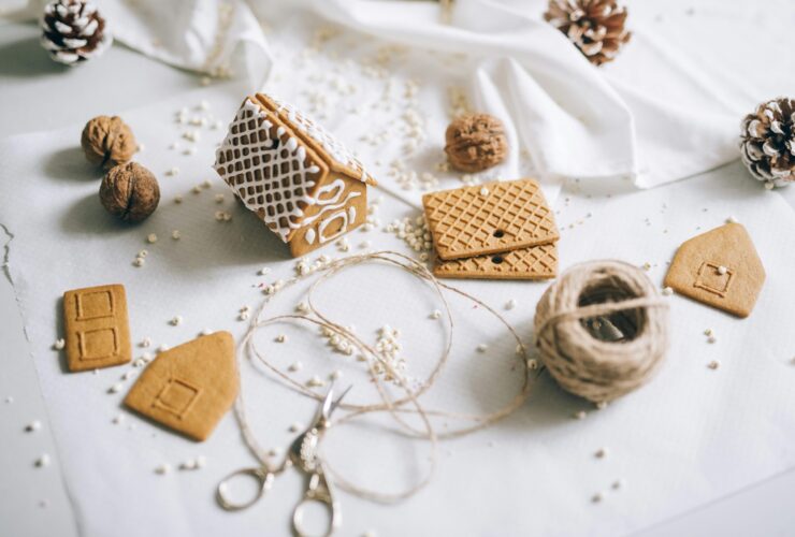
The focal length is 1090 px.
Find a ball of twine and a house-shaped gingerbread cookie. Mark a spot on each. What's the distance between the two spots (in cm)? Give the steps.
Ball of twine: at (602, 330), depth ≈ 61.9 cm
House-shaped gingerbread cookie: at (292, 173), depth ≈ 61.8 cm
Gap across the image ≈ 19.6 cm
Depth gap = 61.9 - 61.8 = 0.1 cm
Total distance = sqrt(gap across the image^2 + depth gap^2) = sqrt(19.6^2 + 0.1^2) = 19.6 cm
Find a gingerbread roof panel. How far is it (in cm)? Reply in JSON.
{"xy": [269, 168], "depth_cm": 62.6}
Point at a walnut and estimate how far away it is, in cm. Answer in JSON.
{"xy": [476, 142], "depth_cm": 69.2}
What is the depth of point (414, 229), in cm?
67.9
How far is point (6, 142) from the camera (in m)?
0.70
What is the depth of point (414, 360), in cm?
62.0
